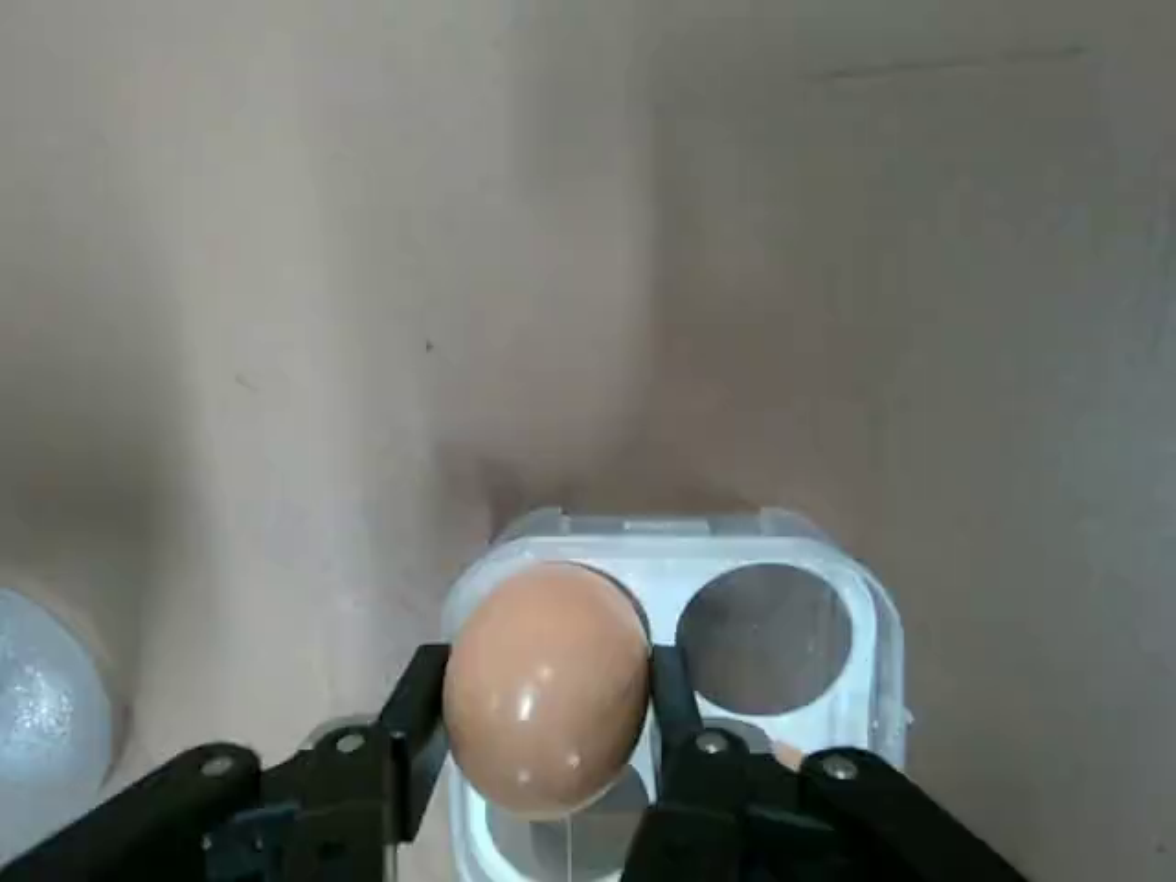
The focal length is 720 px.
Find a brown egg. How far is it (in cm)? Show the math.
Pixel: (546, 689)
Edge pixels: (546, 563), (546, 820)
Apparent size = 820 - 563 = 257 px
Real size: about 4.8 cm
Distance from the camera = focal length * real size / apparent size = 720 * 4.8 / 257 = 13.4 cm
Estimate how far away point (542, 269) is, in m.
0.180
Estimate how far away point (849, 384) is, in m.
0.182
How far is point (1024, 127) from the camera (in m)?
0.169
